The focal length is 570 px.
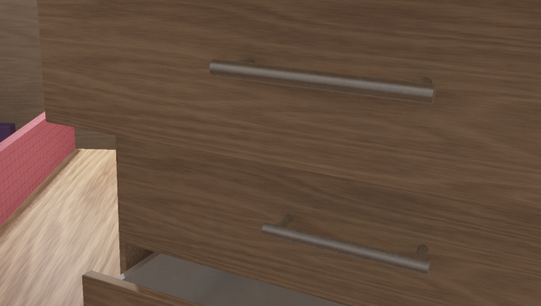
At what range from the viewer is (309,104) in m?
0.372

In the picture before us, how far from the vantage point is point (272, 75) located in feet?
1.111

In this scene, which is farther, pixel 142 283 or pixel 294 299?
pixel 294 299

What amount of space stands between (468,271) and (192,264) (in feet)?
1.249

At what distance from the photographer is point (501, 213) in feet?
1.395

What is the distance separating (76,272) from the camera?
836 mm

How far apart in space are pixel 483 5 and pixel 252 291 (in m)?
0.565

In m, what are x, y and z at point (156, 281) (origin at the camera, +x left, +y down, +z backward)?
(0.130, 0.147, -0.655)

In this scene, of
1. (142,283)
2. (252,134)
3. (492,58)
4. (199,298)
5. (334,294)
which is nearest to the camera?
(492,58)

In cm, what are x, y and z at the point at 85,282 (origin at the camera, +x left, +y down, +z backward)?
(17.8, 12.4, -55.0)

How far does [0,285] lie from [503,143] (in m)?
0.714

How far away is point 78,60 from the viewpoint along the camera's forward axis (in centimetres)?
44.5

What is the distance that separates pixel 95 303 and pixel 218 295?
248 millimetres

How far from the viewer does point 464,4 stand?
1.041ft

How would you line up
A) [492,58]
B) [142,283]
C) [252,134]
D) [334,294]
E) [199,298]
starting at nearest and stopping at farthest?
1. [492,58]
2. [252,134]
3. [334,294]
4. [142,283]
5. [199,298]

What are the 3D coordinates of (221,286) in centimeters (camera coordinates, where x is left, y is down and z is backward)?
(6.8, 18.6, -79.7)

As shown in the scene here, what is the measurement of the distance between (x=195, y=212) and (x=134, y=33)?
0.196m

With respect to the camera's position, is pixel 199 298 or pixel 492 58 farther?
pixel 199 298

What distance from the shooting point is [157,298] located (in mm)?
517

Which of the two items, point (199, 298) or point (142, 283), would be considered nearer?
point (142, 283)

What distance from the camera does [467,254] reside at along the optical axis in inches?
17.47

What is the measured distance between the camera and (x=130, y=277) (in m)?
0.607

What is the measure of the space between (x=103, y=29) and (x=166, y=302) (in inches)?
9.60
